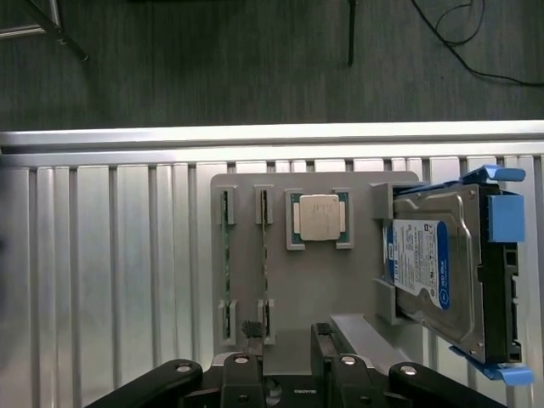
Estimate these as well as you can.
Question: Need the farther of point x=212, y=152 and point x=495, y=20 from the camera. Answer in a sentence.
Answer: Point x=495, y=20 is farther.

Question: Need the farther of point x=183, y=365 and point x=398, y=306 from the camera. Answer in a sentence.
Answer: Point x=398, y=306 is farther.

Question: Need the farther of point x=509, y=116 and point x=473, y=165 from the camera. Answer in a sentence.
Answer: Point x=509, y=116 is farther.

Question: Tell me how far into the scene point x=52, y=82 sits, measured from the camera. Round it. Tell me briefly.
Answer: Approximately 116cm.

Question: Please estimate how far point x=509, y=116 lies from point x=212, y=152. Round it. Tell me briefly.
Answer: 133cm

